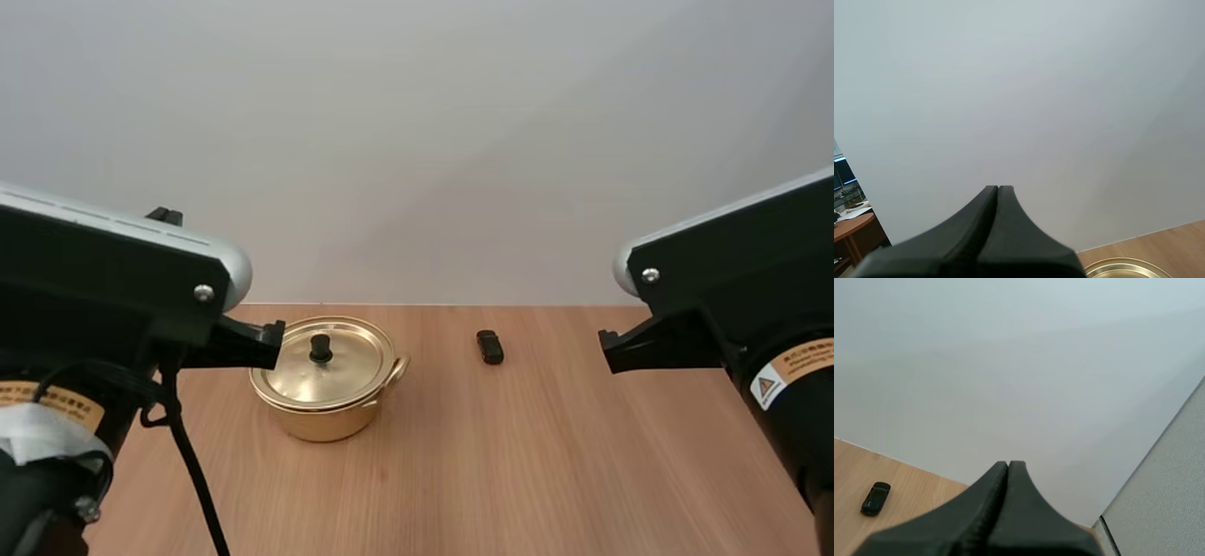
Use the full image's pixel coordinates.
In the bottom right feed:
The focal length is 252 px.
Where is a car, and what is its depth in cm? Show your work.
Pixel: (875, 498)
Edge pixels: (867, 515), (884, 482)
Size in pixels = sqrt((884 - 867)**2 + (515 - 482)**2) = 37 px
Physical size ~ 6.0 cm
Depth = focal length * physical size / size in pixels = 252 * 6.0 / 37 = 40.9 cm
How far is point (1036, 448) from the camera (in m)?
0.54
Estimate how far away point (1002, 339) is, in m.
0.45
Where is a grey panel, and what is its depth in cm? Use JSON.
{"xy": [1193, 491], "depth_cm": 45.9}
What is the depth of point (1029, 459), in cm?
55.2
